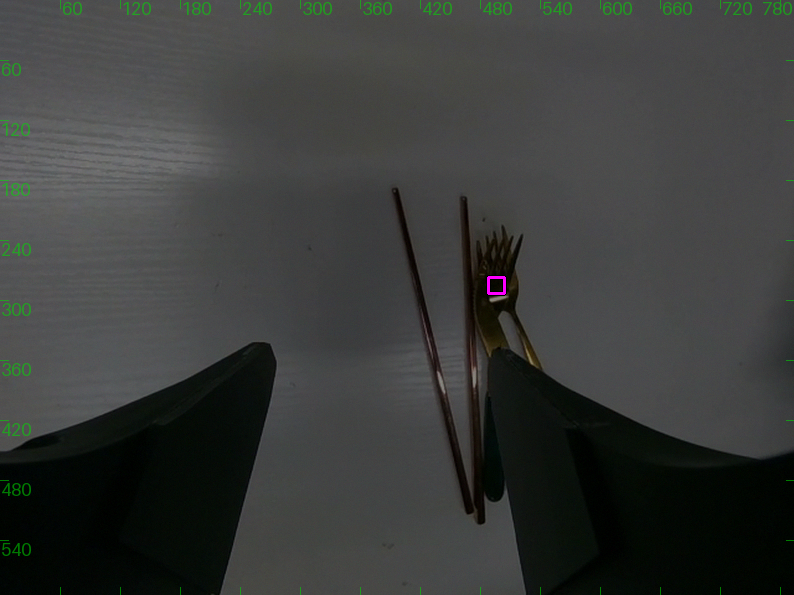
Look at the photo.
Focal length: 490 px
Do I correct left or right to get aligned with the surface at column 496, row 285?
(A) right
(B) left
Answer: A
